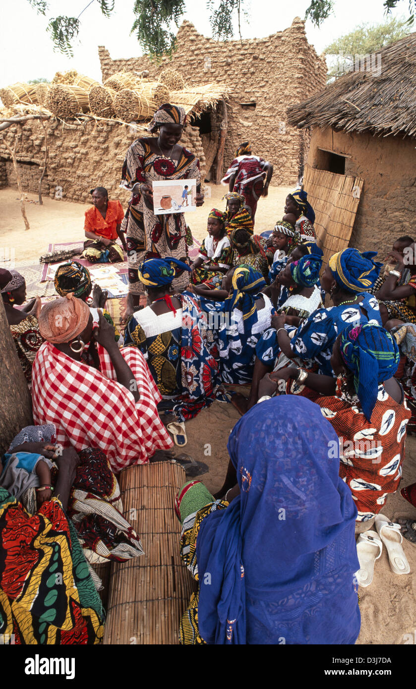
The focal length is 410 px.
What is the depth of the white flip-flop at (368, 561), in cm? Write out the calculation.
Endpoints: (370, 530), (368, 585)
Physical size ≈ 32.6 cm
Size in pixels = √((370 - 368)² + (585 - 530)²) = 55 px
Depth = focal length · physical size / size in pixels = 410 · 32.6 / 55 = 243.0 cm
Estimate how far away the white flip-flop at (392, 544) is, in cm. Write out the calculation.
Endpoints: (383, 515), (403, 574)
Physical size ≈ 38.3 cm
Size in pixels = √((403 - 383)² + (574 - 515)²) = 62 px
Depth = focal length · physical size / size in pixels = 410 · 38.3 / 62 = 253.3 cm
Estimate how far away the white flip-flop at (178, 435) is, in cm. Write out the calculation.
Endpoints: (177, 421), (177, 446)
Physical size ≈ 20.9 cm
Size in pixels = 446 - 421 = 25 px
Depth = focal length · physical size / size in pixels = 410 · 20.9 / 25 = 342.8 cm
